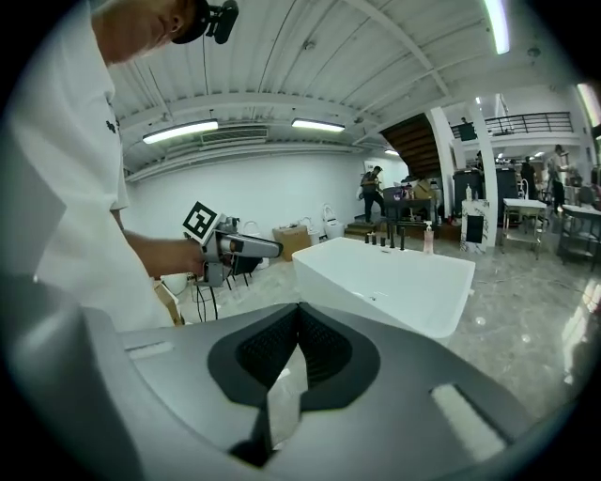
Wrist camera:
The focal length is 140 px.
So how far away from us is the fittings near (383, 239) in this picture? Answer: 4.1ft
Not the pixel distance, the real one: how far is the fittings near (383, 239) from the point at (332, 303)? Answer: 2.6ft
what depth is the point at (332, 303) at Answer: 3.1ft
Is the point at (304, 246) or the point at (236, 305) the nearer one? Answer: the point at (236, 305)
At what distance from the camera does the point at (363, 131) appear? Answer: 10.5ft
What's the distance from my viewpoint to the point at (405, 133)? Answer: 9.1ft
